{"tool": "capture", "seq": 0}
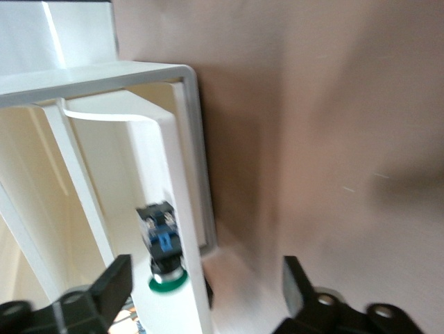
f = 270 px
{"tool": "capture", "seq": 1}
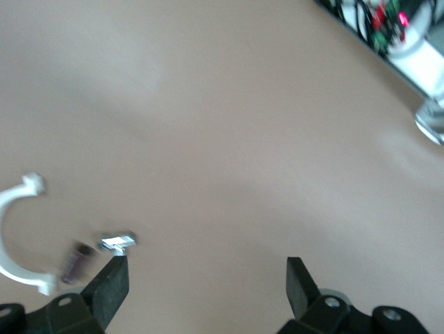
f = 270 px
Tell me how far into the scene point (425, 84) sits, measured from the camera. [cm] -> 42.8 cm.
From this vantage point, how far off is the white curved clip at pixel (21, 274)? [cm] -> 44.7 cm.
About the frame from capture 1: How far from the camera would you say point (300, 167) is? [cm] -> 46.3 cm.
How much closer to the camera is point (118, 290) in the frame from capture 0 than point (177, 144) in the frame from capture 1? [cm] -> 31.1 cm.
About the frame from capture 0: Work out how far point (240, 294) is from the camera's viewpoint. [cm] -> 38.9 cm.
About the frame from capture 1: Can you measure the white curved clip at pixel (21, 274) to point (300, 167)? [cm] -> 50.4 cm.
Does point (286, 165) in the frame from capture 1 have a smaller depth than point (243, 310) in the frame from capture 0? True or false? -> False.
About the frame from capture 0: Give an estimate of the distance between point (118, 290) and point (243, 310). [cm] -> 31.3 cm.
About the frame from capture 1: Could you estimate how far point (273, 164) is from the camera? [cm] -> 45.9 cm.
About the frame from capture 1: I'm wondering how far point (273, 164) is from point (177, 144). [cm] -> 16.5 cm.
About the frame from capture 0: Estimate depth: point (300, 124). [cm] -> 19.6 cm.
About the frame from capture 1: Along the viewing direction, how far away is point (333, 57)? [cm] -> 44.0 cm.
